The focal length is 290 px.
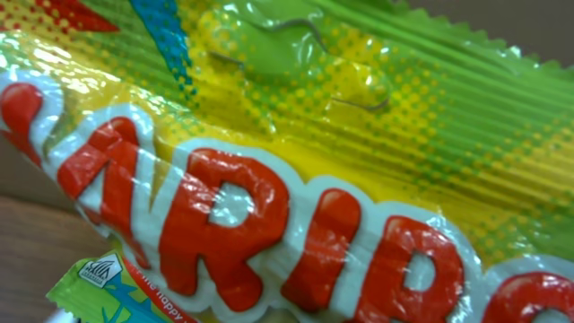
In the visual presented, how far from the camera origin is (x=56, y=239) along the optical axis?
0.24 metres

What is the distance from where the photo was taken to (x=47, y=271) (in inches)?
8.55

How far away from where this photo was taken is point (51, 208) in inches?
10.03

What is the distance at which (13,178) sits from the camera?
24.1 cm

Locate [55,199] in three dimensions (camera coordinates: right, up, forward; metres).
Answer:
(-0.205, -0.035, 0.258)

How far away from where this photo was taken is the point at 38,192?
252 mm

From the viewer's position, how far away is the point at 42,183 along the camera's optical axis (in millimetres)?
249

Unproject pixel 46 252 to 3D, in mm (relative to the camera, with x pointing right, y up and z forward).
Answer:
(-187, -72, 226)

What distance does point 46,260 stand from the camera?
222 millimetres

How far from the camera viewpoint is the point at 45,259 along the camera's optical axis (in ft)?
0.73

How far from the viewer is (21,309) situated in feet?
0.64
